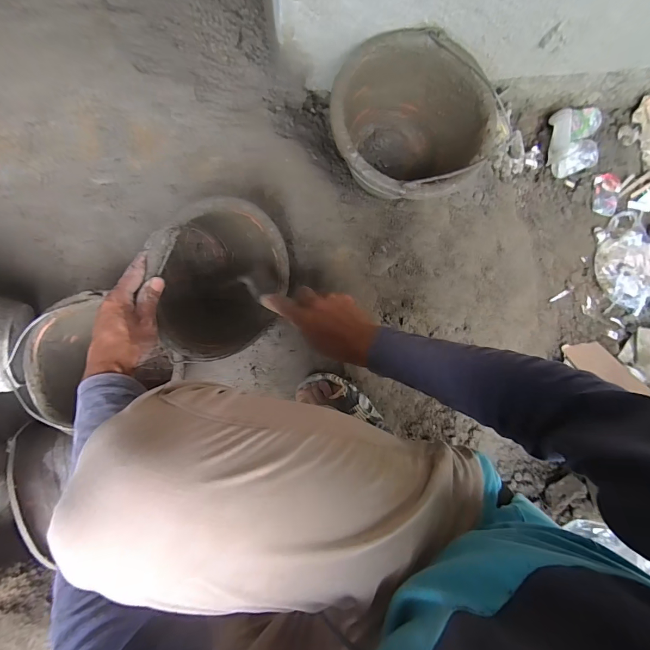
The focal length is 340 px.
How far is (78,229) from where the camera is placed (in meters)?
0.657

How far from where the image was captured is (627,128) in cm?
92.2

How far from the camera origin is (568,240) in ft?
2.935

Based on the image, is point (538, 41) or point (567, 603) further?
point (538, 41)

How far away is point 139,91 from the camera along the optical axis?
545 millimetres

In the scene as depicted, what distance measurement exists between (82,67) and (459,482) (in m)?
0.792

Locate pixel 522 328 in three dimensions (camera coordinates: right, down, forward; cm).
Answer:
(46.2, 0.9, 78.5)

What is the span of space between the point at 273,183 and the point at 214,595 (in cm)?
57.4

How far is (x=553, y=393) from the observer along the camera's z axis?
299mm

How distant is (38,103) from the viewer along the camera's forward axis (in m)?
0.552

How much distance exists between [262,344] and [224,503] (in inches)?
20.50

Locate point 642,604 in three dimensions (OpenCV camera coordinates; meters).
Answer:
(0.162, 0.143, 0.172)

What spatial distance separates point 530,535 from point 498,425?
0.095 m

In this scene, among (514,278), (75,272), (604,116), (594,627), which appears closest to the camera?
(594,627)

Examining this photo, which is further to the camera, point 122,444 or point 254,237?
point 254,237

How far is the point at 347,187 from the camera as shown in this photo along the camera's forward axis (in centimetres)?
65.6

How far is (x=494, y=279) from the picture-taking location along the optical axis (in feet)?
2.441

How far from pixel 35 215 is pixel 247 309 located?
43.2 cm

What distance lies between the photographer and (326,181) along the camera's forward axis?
0.610m

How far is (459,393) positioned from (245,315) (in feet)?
1.542

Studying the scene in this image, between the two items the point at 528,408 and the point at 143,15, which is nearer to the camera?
the point at 528,408

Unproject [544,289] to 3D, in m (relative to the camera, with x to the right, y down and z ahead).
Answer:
(0.543, -0.088, 0.832)

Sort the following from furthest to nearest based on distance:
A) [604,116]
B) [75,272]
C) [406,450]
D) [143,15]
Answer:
[604,116], [75,272], [143,15], [406,450]
